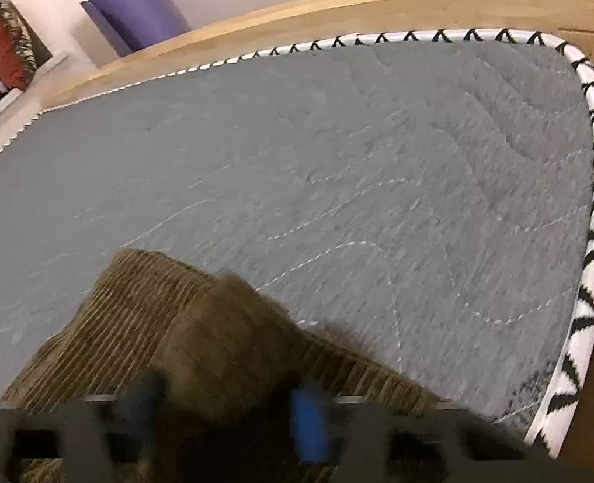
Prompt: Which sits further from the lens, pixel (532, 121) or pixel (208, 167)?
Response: Pixel (208, 167) is farther.

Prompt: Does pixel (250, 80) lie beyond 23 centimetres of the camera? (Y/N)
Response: Y

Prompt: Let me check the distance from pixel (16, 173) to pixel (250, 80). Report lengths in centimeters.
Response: roughly 64.7 centimetres

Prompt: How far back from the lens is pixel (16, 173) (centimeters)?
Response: Estimated at 82.2 centimetres.

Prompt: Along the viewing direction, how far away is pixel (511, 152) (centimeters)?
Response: Close to 24.1 centimetres.

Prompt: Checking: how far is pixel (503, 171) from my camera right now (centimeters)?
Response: About 23.3 centimetres.

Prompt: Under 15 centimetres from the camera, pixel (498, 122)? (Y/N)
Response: N

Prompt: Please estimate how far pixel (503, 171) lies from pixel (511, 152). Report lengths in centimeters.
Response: About 1.8 centimetres.

